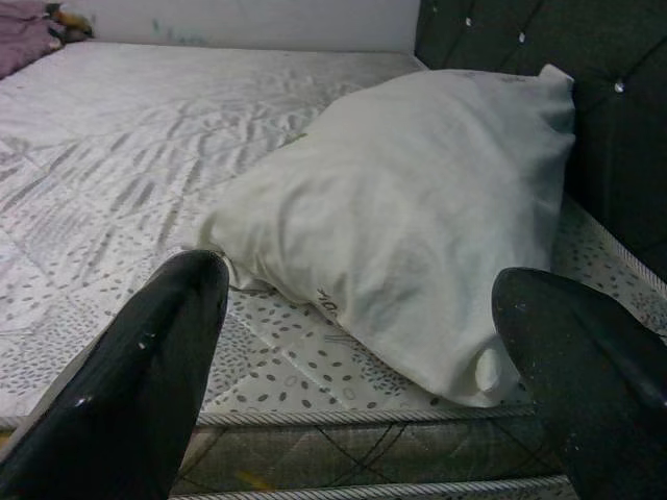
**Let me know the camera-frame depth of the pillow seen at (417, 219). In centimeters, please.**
31.9 cm

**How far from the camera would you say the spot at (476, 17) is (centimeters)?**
95.4 cm

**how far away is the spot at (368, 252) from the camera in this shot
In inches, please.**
12.8 in

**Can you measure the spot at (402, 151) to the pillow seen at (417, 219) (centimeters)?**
8.6 cm

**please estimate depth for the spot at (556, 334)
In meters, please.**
0.077 m

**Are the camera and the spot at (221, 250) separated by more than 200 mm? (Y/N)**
Y

